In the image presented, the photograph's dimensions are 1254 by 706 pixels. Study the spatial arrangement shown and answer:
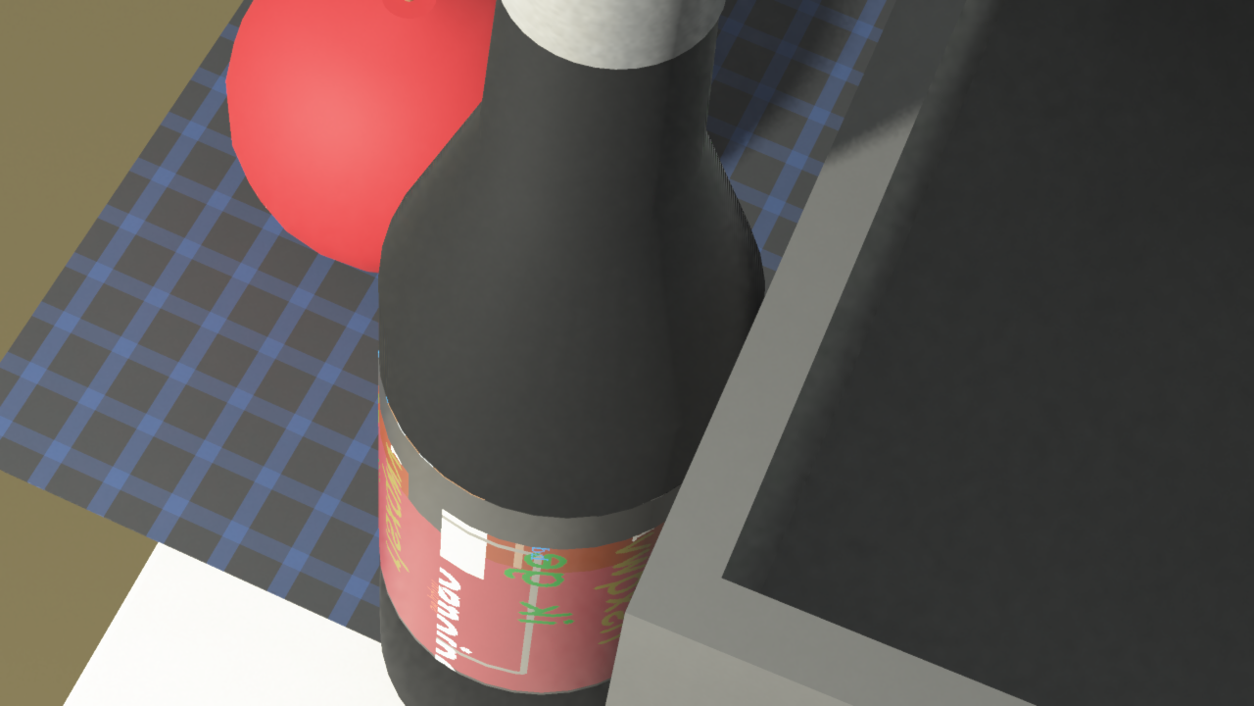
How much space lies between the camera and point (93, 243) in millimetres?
539

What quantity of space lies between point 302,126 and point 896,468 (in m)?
0.144

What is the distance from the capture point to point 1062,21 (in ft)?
1.932

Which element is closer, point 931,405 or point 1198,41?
point 931,405

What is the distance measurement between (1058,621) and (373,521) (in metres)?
0.143

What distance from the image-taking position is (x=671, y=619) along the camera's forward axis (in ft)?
1.061

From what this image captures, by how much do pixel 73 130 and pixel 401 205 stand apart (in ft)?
3.950

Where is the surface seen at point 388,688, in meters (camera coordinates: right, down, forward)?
(-0.048, 0.067, 0.496)

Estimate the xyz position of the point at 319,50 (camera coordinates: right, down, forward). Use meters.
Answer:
(-0.061, -0.060, 0.490)

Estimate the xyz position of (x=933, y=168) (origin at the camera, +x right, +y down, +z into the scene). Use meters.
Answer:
(0.067, -0.040, 0.544)

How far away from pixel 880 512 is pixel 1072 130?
111mm

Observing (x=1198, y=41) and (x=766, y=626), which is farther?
(x=1198, y=41)

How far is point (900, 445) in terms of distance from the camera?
529mm

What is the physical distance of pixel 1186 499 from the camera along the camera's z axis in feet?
1.735

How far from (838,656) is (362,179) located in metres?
0.200

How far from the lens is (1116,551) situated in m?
0.521

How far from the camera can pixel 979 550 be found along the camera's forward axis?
1.702ft

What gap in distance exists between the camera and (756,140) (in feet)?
1.862

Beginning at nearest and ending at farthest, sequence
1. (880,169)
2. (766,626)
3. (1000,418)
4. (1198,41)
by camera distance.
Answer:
(766,626) < (880,169) < (1000,418) < (1198,41)

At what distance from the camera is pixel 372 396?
0.527 metres

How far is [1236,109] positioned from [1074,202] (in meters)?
0.050

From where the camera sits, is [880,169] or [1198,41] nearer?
[880,169]

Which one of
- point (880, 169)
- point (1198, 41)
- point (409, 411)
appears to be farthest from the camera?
point (1198, 41)
